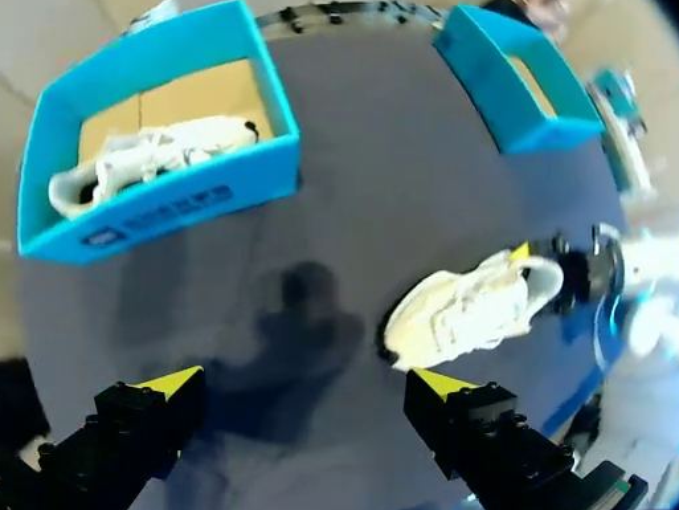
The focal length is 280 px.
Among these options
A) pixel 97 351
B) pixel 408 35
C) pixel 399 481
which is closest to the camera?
pixel 97 351

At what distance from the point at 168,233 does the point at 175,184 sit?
142 millimetres

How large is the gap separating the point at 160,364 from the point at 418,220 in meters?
0.43

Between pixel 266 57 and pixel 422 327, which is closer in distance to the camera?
pixel 266 57

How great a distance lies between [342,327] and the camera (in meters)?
0.36

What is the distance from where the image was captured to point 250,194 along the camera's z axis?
0.32 metres

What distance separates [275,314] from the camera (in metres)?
0.35

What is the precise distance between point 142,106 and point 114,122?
0.198 ft

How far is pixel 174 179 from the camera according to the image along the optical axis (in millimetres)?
217

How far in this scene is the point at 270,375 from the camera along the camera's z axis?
0.34 meters

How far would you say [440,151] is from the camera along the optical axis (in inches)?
17.05

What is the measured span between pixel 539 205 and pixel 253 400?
0.63 metres

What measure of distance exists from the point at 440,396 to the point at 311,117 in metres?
0.42

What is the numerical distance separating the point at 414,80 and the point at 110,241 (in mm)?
577

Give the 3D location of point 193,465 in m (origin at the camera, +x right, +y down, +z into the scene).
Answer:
(-0.212, 0.322, 0.293)

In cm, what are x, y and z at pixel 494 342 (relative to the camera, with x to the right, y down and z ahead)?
(20.0, 10.7, 30.5)

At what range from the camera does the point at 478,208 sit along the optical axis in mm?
432

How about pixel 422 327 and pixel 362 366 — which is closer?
pixel 422 327

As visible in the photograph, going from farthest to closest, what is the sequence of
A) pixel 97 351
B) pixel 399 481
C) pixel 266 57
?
pixel 399 481
pixel 97 351
pixel 266 57

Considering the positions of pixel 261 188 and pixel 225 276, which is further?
pixel 225 276

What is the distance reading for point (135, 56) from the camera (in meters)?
0.27

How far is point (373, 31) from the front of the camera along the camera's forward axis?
46.2cm

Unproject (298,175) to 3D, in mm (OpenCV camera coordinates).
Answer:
(-56, -113, 382)
